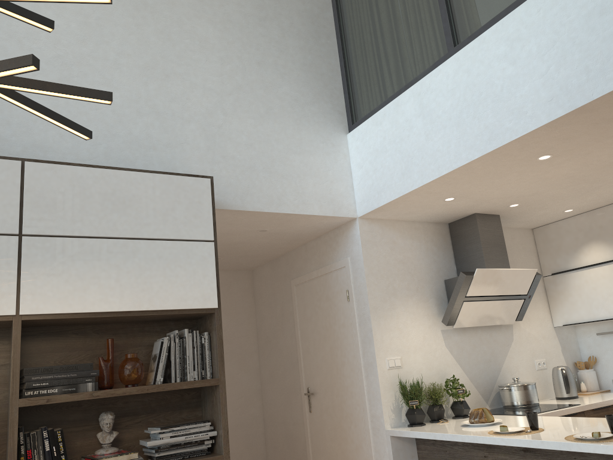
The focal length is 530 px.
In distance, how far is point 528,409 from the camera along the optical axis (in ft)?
13.0

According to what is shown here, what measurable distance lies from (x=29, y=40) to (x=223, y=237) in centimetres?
190

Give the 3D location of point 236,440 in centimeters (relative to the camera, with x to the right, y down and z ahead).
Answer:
(-69, 206, 519)

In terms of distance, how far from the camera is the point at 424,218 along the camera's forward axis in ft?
14.2

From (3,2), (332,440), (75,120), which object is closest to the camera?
(3,2)

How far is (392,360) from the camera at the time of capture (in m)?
3.90

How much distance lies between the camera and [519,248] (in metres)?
4.98

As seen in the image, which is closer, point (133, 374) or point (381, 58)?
point (133, 374)

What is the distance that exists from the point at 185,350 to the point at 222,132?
1555mm

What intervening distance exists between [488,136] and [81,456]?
2.81 metres

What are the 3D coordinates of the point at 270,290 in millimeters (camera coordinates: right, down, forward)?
(-359, 607, 5352)

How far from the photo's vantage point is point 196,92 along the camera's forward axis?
3.69m

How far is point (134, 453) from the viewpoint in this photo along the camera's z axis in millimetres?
2638

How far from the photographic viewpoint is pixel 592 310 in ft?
15.1

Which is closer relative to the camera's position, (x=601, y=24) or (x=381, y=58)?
(x=601, y=24)

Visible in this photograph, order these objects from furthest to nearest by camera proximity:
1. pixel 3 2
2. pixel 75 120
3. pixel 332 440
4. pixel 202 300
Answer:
pixel 332 440 > pixel 75 120 > pixel 202 300 > pixel 3 2

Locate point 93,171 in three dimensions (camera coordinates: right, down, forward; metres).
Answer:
(-1.14, -0.32, 2.85)

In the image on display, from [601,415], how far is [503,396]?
703mm

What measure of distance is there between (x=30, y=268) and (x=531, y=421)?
2.79 meters

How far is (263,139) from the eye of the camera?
3.87 metres

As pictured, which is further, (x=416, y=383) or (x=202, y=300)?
(x=416, y=383)

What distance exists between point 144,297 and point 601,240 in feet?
12.6

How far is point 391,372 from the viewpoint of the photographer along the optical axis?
3.88 m
